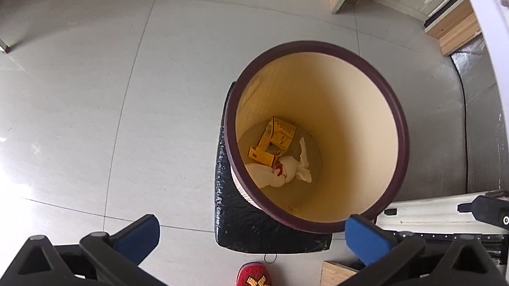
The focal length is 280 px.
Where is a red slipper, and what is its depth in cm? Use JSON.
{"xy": [255, 280], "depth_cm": 70.2}
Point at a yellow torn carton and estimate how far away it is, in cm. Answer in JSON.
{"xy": [277, 135], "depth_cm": 55.4}
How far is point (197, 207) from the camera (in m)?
0.77
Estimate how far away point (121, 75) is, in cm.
80.5
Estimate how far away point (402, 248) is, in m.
0.08
